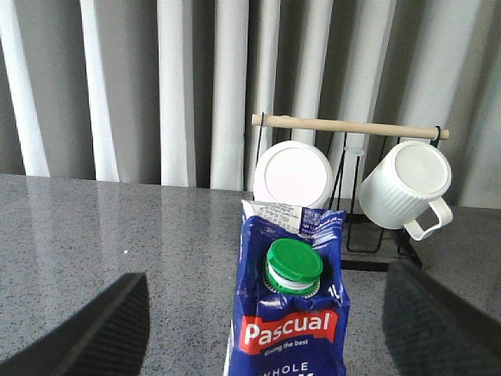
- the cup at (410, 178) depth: 18.3 in
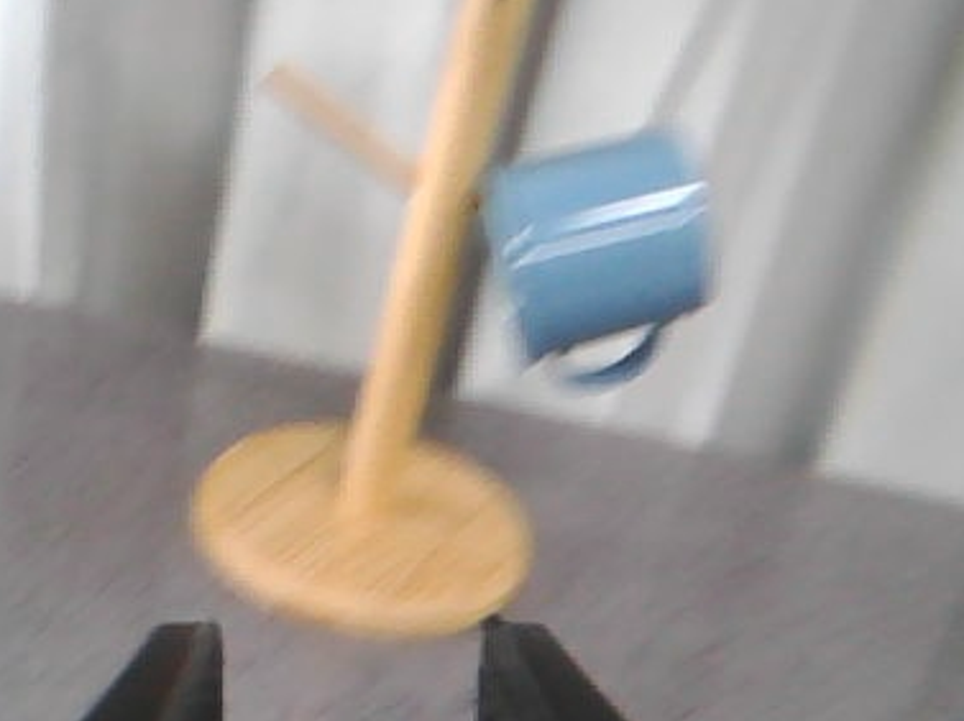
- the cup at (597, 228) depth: 16.5 in
